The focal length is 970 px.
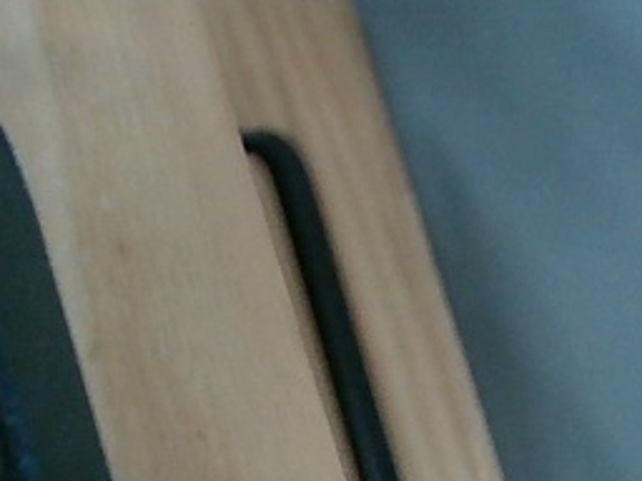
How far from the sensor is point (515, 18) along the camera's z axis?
0.370 meters

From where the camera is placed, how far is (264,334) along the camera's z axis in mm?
227

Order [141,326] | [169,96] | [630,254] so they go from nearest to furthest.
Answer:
[141,326], [169,96], [630,254]

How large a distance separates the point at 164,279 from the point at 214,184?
1.17 inches

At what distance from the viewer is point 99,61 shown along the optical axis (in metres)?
0.211

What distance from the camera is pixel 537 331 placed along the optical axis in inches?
15.19

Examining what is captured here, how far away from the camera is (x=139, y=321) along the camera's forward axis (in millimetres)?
201

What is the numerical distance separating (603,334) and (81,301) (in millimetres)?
239

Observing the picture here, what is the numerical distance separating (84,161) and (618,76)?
0.224 metres

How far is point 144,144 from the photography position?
215mm

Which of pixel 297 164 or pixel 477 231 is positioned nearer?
pixel 297 164

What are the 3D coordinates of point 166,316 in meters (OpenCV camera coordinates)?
(-0.031, 0.015, 0.207)

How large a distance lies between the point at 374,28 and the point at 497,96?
0.063 m

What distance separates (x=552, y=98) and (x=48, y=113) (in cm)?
22.4

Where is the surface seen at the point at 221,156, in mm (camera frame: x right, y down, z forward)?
(-23, -20, 232)

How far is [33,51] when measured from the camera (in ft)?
0.654

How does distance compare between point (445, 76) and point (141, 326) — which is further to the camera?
point (445, 76)

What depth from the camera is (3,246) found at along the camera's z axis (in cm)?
12.6

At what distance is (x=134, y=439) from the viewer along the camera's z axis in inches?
7.56

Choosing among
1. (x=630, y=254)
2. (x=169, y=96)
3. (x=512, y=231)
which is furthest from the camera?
(x=512, y=231)

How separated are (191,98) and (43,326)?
0.365ft

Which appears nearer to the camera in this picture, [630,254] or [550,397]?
[630,254]

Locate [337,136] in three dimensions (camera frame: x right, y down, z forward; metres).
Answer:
(0.007, -0.040, 0.366)
